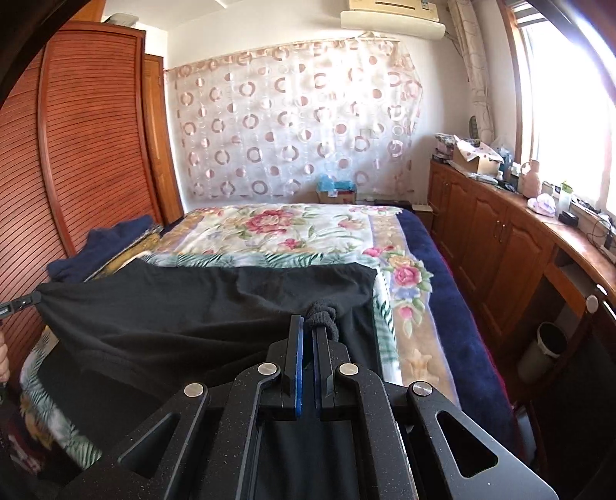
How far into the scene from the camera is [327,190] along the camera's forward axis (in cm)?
186.4

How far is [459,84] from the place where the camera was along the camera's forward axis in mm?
1319

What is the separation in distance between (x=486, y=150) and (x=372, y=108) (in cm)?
94.8

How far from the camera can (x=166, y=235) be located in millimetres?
1118

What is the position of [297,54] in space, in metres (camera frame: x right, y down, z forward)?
(-0.079, -1.674, 1.408)

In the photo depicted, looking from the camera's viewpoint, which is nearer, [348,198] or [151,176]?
[151,176]

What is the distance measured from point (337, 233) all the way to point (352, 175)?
1032 mm

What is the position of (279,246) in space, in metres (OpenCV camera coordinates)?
(-0.121, -0.067, 1.047)

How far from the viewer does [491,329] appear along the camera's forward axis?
3.222ft

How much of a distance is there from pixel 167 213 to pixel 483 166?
6.707 ft

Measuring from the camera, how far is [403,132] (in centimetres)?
165.8

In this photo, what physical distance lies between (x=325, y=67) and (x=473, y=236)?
166.4cm

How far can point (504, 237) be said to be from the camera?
0.91 metres

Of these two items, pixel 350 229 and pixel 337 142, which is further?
pixel 337 142

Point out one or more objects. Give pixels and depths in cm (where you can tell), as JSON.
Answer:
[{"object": "louvred wooden wardrobe", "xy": [76, 161]}, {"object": "flowered bedspread", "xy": [292, 231], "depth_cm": 117.0}, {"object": "shirt", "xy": [193, 303]}, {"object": "bin", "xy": [546, 349]}]

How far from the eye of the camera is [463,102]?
1.41 meters

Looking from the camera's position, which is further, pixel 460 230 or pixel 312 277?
pixel 460 230

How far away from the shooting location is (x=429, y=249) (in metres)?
0.96
